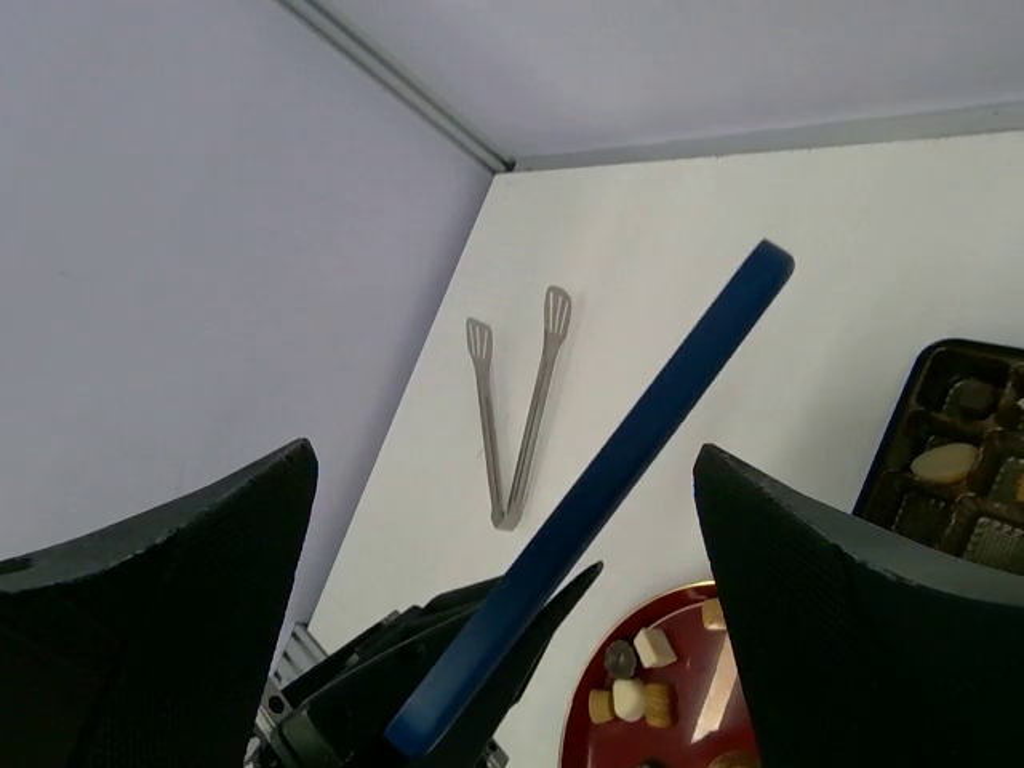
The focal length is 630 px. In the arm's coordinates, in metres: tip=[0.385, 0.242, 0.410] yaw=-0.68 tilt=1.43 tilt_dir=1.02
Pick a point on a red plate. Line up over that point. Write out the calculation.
Red plate: at (709, 732)
Going straight down, the gripper lands at: (573, 489)
Gap right in the image ≈ -0.148 m (measured parallel to the ground, though from here the point appears right of the landing spot)
Gap up in the image ≈ -0.058 m
Image right, in the arm's axes = (cos(yaw), sin(yaw)) = (cos(-0.68), sin(-0.68)) = (0.778, -0.629)
Image up, in the arm's axes = (-sin(yaw), cos(yaw)) = (0.629, 0.778)
Move = gap right × image right + gap up × image up = -0.148 × (0.778, -0.629) + (-0.058) × (0.629, 0.778) = (-0.152, 0.048) m
New position = tip + move = (0.385, 0.242) + (-0.152, 0.048) = (0.233, 0.290) m
Length of the move = √((-0.152)² + 0.048²) = 0.159 m
Lined up before moving (within 0.02 m)? 0.159 ≥ 0.02, so no
